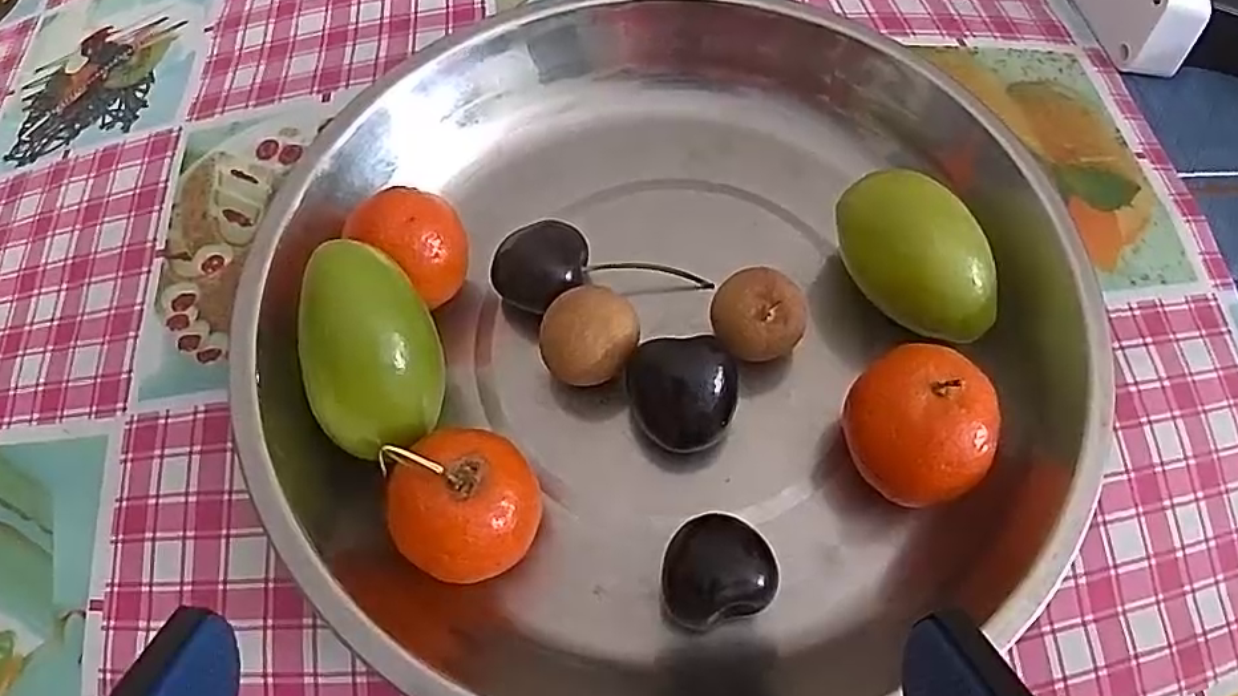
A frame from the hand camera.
Q1. Is the left half of the image free of the orange seen at (918, 416)?
A1. Yes

Q2. If my eyes are on the green fruit seen at (918, 255) and I'm where the camera is, should I glance left or right to spot the dark cherry seen at (719, 566)?
A2. Left

Q3. Which way should the wrist camera pan, left or right, to push the green fruit seen at (918, 255) out of the image soonest?
A3. Left

